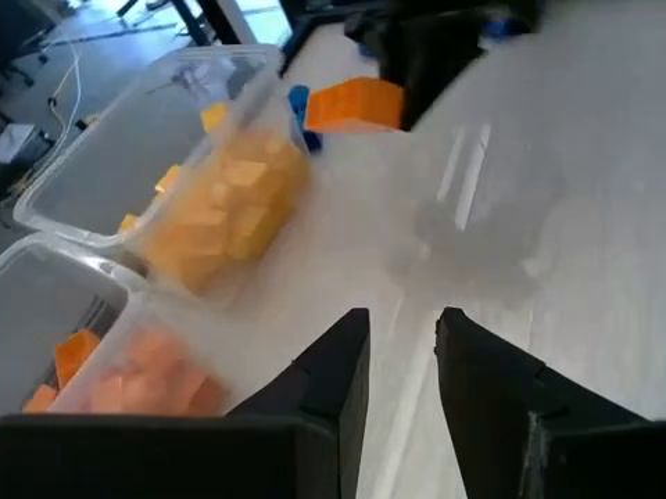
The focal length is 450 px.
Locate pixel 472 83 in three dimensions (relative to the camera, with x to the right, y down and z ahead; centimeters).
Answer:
(17.1, -20.3, 54.5)

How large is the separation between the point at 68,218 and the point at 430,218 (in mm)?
362

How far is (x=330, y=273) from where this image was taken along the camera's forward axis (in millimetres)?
447

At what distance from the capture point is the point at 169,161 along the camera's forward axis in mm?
546

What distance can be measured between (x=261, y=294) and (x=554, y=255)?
0.913 ft

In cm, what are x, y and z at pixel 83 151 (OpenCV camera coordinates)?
(-25.3, -9.9, 46.2)

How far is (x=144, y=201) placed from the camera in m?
0.526

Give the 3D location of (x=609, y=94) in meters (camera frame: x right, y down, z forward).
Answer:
(0.291, -0.163, 0.460)

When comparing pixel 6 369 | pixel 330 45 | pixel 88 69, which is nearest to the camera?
pixel 6 369

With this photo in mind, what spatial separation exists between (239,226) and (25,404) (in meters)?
0.268

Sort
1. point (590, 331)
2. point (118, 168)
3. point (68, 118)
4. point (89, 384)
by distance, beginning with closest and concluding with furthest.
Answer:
point (89, 384) → point (590, 331) → point (118, 168) → point (68, 118)

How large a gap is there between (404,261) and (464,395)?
34.7cm

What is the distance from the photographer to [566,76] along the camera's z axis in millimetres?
497

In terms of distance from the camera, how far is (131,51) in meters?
3.545

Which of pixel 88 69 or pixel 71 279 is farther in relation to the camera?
pixel 88 69

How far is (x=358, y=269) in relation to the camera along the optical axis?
0.439 metres

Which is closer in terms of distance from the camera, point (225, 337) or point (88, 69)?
point (225, 337)

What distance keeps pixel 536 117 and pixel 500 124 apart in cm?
3.7

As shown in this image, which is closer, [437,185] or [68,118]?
[437,185]

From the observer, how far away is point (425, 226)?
441mm

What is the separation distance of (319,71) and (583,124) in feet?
1.278

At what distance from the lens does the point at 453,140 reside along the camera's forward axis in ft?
1.637

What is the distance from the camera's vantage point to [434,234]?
43.1 centimetres
